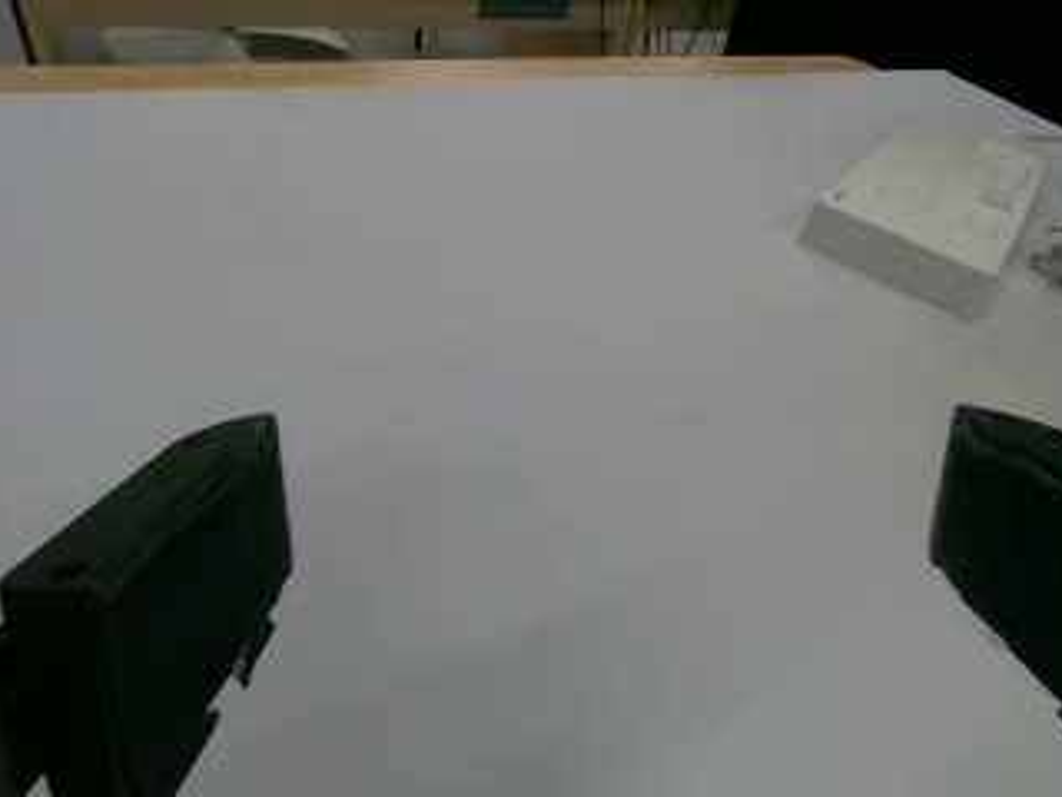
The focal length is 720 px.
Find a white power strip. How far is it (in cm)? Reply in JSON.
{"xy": [917, 220], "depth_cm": 34.5}
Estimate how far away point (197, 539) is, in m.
0.07
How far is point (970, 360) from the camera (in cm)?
30.4
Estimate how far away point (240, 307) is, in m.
0.26
